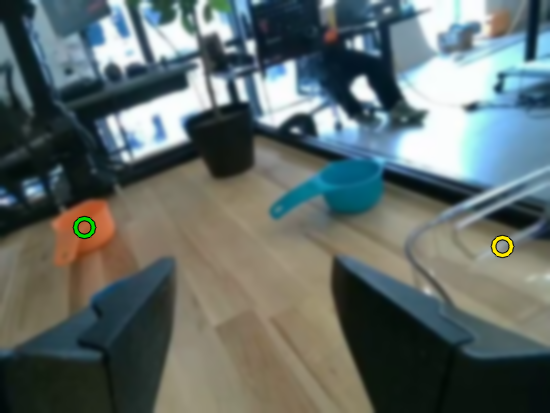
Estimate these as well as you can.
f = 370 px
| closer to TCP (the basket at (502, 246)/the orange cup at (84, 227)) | the basket |
